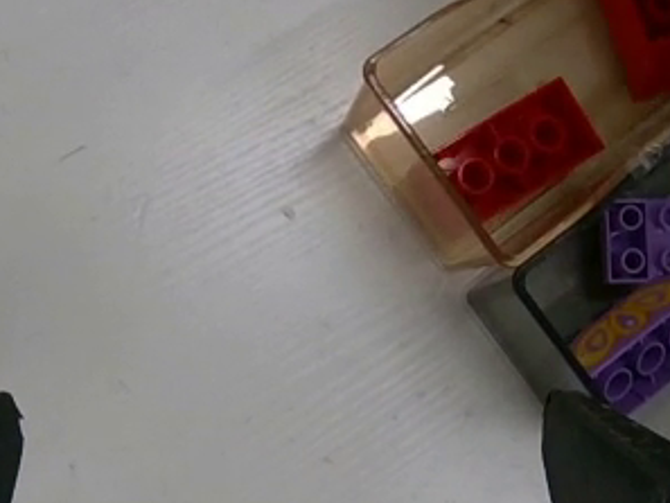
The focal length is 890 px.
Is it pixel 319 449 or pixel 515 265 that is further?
pixel 319 449

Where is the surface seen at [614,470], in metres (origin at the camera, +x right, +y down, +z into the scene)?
(0.037, 0.029, 0.116)

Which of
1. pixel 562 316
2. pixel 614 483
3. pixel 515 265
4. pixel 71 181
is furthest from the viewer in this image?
pixel 562 316

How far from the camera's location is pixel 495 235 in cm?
33.6

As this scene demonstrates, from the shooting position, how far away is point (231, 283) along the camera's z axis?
0.33 meters

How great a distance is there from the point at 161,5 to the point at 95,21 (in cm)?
2.5

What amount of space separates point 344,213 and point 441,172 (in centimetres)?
4.0

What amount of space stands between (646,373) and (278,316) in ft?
0.44

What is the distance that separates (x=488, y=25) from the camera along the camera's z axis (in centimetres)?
35.4

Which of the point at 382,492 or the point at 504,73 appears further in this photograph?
the point at 504,73

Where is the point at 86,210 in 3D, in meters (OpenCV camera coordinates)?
(-0.090, -0.014, 0.320)

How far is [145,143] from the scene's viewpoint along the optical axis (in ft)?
1.07

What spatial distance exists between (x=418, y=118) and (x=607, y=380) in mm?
121

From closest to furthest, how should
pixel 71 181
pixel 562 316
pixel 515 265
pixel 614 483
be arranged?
pixel 614 483 < pixel 515 265 < pixel 71 181 < pixel 562 316

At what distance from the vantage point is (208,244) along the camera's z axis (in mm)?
325

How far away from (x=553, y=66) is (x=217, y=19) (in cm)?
13.3

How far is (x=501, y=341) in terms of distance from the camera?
336mm

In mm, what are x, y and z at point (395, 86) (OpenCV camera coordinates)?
(23, -63, 345)

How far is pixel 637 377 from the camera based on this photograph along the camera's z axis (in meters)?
0.32

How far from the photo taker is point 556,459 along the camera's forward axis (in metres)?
0.14

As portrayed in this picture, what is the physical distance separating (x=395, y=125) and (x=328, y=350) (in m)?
0.09

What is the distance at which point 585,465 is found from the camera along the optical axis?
0.13 m

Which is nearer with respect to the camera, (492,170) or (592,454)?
(592,454)
